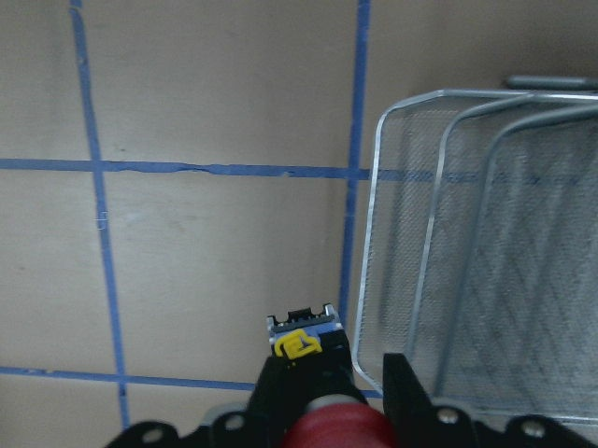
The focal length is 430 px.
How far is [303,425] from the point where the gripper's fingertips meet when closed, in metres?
0.033

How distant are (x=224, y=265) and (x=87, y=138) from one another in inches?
6.81

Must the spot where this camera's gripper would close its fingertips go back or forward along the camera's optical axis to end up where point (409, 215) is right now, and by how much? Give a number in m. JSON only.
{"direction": "forward", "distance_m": 0.237}

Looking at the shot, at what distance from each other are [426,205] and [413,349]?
0.141m

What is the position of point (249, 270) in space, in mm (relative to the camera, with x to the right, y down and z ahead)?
(-54, 48, 428)

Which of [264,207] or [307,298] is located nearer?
[264,207]

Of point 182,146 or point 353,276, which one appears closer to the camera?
point 182,146

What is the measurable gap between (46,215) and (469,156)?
0.403 m

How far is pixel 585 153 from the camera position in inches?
14.09

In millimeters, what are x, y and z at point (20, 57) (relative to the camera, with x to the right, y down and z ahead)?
(-250, -144, 376)

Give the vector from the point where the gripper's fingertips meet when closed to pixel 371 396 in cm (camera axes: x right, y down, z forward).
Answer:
(6.1, 12.8, 30.5)

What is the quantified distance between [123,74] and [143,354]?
0.950 ft

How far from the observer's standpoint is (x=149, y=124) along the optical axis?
38.8 cm

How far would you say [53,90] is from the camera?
384 millimetres

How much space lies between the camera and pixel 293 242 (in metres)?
0.415

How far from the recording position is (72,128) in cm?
39.4

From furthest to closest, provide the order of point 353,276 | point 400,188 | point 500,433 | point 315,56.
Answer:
point 353,276 > point 400,188 > point 315,56 > point 500,433

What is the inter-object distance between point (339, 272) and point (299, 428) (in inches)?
11.70

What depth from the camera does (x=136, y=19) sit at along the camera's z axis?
359 millimetres

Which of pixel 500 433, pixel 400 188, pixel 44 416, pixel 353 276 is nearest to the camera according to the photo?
pixel 500 433

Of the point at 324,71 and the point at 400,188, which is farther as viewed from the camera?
the point at 400,188

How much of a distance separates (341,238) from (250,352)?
0.162 metres

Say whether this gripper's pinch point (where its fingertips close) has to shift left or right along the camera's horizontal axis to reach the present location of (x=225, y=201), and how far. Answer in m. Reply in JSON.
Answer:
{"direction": "left", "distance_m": 0.085}

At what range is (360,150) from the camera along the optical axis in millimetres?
382

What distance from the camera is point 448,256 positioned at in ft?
1.305

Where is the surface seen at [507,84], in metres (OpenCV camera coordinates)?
(0.168, -0.113, 0.356)

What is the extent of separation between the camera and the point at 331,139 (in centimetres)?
38.1
